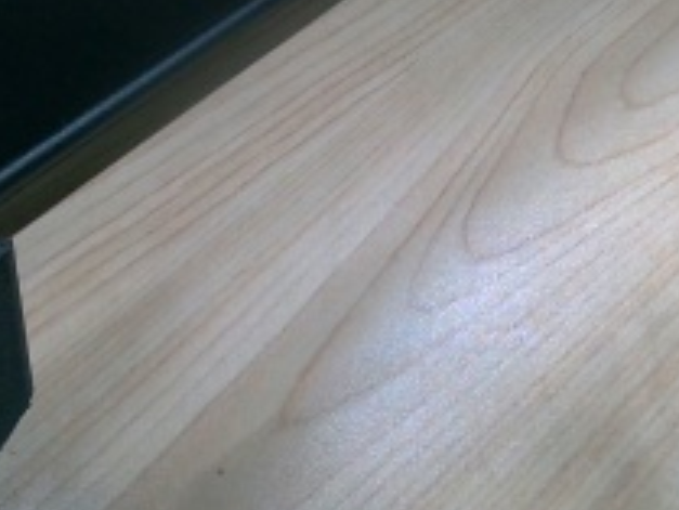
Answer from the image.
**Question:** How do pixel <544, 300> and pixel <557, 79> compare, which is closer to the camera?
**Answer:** pixel <544, 300>

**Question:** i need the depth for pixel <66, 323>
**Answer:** around 0.174 m

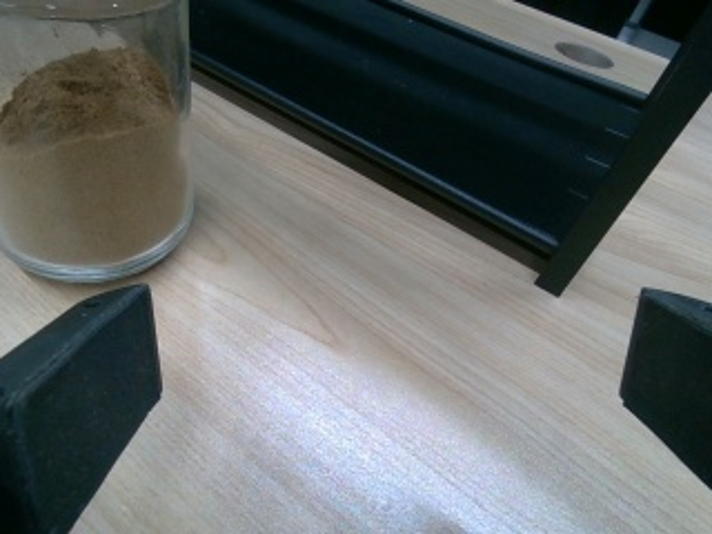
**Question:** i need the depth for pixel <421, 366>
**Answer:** around 0.150 m

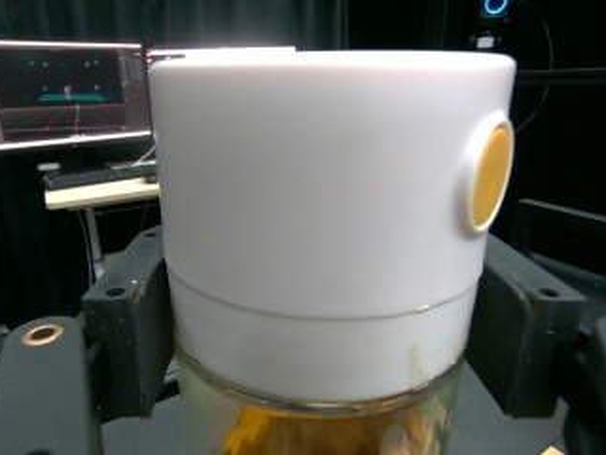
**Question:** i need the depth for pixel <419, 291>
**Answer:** around 0.064 m

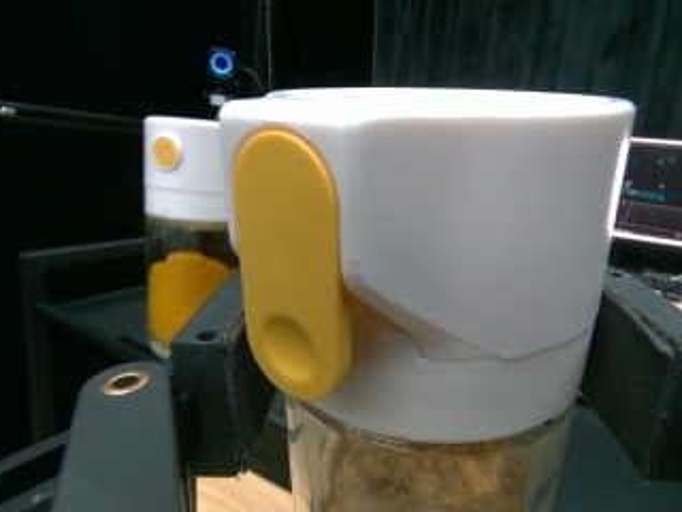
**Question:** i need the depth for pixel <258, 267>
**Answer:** around 0.062 m

